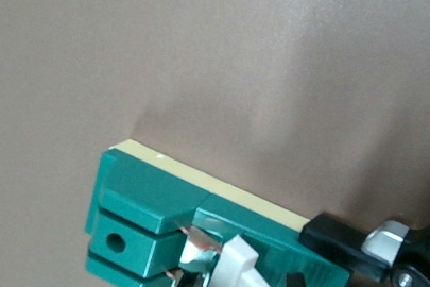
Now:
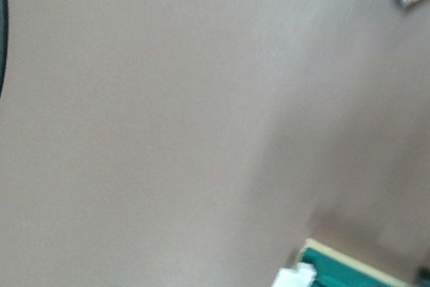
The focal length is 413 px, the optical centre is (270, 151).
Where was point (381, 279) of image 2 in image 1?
[252, 206]
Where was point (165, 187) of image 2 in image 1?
out of view
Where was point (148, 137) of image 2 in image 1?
out of view
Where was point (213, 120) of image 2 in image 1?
out of view
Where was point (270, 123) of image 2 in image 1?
out of view
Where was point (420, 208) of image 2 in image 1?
[316, 53]
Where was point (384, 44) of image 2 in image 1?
out of view
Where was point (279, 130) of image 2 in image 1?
out of view
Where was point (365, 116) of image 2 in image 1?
out of view
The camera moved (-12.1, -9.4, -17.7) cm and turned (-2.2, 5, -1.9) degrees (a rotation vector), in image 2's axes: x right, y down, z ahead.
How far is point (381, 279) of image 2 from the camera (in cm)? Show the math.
Match in image 1: (252, 206)
Lens distortion: small
Corrected for the turn = (252, 206) rotated by (2.2, -5, 1.9) degrees = (214, 189)
Shift in x = 214 - 381 = -167 px
Pixels from centre = 214 - 270 = -56 px
Depth = (focal length * move right - pixels from centre * move ahead) / shift = (413 * (-12.1) - (-56) * (-17.7)) / (-167) = (-4997.3 - 991.2) / (-167) = -5988.5 / (-167) = 35.9 cm
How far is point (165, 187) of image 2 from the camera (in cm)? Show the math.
Match in image 1: out of view, so can't triangulate
Depth ~ 38.1 cm
